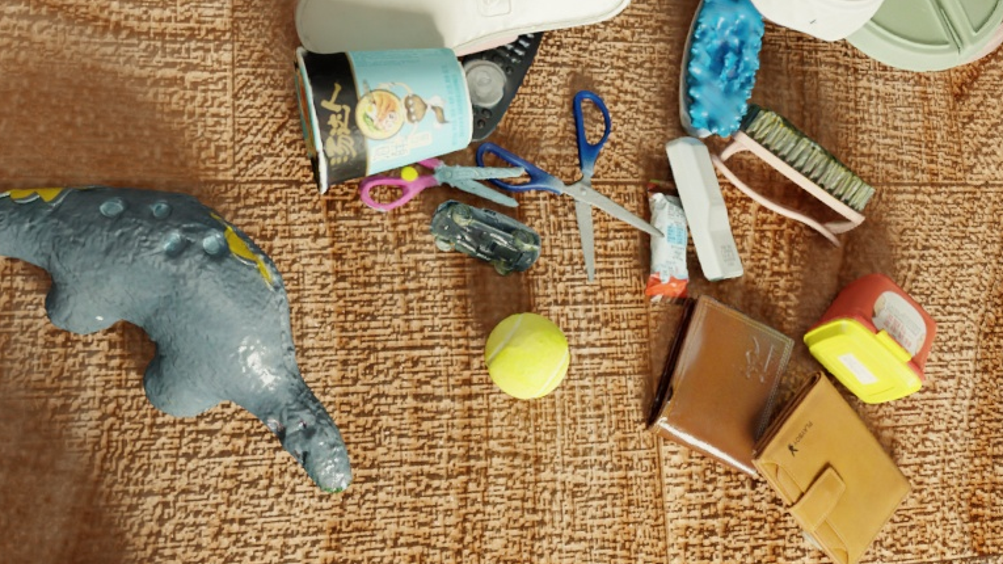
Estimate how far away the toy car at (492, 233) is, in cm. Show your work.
Edge pixels: (432, 216), (537, 258)
Actual span across the line of sight ≈ 9.0 cm
Span in the image = sqrt((537 - 432)^2 + (258 - 216)^2) = 113 px
Focal length ≈ 1200 px
Depth = focal length * actual span / span in the image = 1200 * 9.0 / 113 = 95.6 cm
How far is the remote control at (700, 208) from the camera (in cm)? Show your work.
Edge pixels: (682, 137), (726, 279)
Actual span across the line of sight ≈ 12.6 cm
Span in the image = sqrt((726 - 682)^2 + (279 - 137)^2) = 149 px
Depth = focal length * actual span / span in the image = 1200 * 12.6 / 149 = 101.5 cm
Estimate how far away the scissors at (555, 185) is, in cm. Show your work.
Edge pixels: (578, 91), (657, 237)
Actual span across the line of sight ≈ 13.7 cm
Span in the image = sqrt((657 - 578)^2 + (237 - 91)^2) = 166 px
Depth = focal length * actual span / span in the image = 1200 * 13.7 / 166 = 99.0 cm
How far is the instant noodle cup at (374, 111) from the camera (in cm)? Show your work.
Edge pixels: (301, 116), (472, 116)
Actual span across the line of sight ≈ 13.0 cm
Span in the image = 472 - 301 = 171 px
Depth = focal length * actual span / span in the image = 1200 * 13.0 / 171 = 91.2 cm
